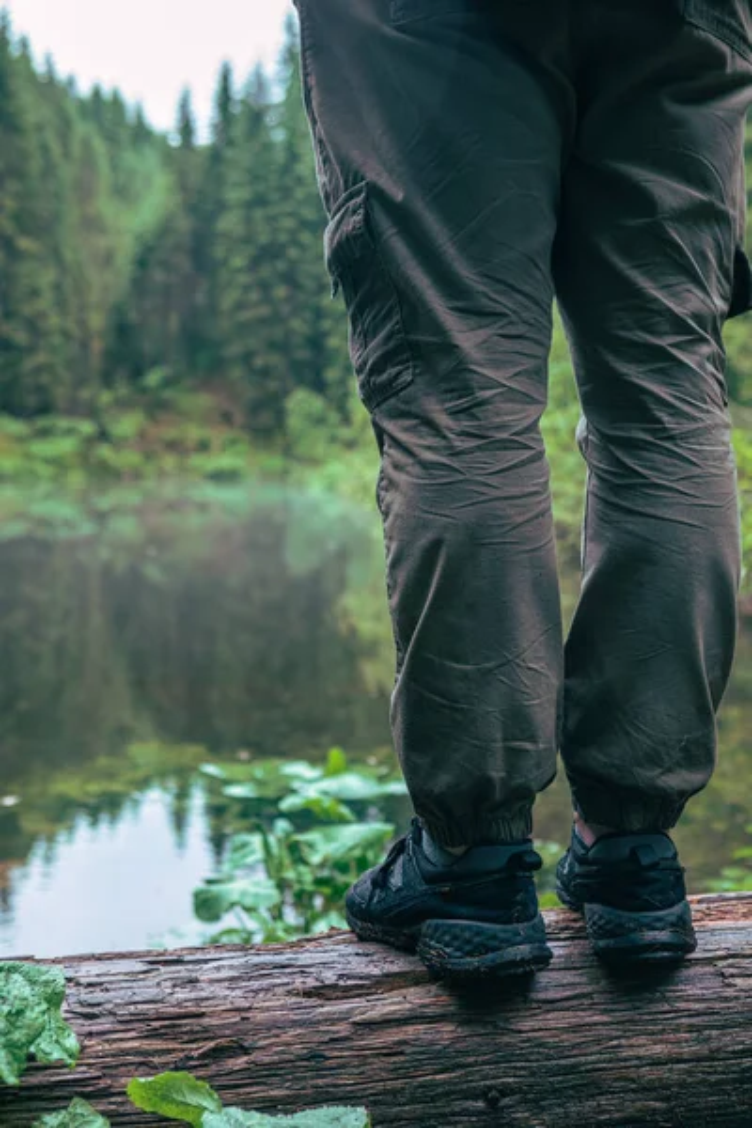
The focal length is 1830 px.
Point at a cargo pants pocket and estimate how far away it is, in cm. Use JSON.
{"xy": [367, 299], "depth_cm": 184.1}
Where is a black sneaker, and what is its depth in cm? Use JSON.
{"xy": [455, 908], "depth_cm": 183.3}
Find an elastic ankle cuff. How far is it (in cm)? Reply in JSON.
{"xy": [482, 830], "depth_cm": 182.2}
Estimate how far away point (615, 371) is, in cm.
185.7
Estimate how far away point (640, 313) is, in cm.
183.9
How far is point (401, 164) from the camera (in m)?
1.800
